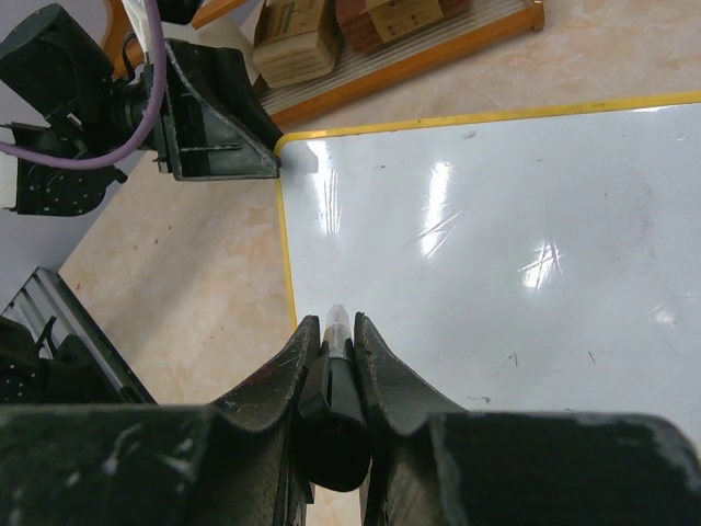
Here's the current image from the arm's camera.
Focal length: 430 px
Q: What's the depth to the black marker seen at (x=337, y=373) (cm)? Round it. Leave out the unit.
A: 10
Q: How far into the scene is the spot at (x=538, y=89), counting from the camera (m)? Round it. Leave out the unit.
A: 0.43
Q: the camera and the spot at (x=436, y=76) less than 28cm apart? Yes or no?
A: No
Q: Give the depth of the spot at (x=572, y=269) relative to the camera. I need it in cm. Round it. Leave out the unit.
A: 25
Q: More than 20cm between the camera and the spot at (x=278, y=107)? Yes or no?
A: Yes
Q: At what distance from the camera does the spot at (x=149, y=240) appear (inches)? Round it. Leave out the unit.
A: 24
